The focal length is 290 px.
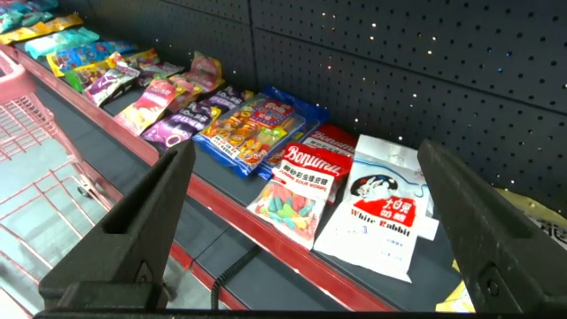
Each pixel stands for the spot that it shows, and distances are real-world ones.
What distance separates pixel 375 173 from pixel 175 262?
756 mm

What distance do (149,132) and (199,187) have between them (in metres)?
0.203

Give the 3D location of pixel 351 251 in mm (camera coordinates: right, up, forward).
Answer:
(101, -132, 420)

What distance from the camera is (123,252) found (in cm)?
7.1

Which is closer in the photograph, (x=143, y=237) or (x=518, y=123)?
(x=143, y=237)

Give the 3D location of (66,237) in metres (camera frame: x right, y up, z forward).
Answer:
(-0.759, -0.269, 1.015)

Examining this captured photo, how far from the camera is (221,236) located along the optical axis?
917 mm

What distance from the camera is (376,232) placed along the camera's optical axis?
1.379ft

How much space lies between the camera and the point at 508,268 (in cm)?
7.3

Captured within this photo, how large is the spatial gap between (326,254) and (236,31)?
54.6 centimetres

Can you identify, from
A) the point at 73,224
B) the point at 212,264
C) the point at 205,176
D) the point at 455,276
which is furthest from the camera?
the point at 73,224

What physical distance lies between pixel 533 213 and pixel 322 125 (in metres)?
0.403

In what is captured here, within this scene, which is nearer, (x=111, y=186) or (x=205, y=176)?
(x=205, y=176)

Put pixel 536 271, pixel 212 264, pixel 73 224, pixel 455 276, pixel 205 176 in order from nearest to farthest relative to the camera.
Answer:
pixel 536 271 < pixel 455 276 < pixel 205 176 < pixel 212 264 < pixel 73 224

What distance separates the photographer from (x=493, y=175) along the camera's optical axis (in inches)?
19.91

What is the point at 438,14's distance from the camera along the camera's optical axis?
0.422 m

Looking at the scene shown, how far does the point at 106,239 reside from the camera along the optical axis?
7.5 cm

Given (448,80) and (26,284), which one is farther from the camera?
(26,284)

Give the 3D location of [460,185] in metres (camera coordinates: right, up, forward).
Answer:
(0.061, -0.008, 0.098)

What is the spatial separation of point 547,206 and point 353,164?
32.9 centimetres

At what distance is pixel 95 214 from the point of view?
3.477 feet

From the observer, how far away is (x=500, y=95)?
42.9cm

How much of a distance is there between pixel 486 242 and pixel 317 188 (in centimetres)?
38.7
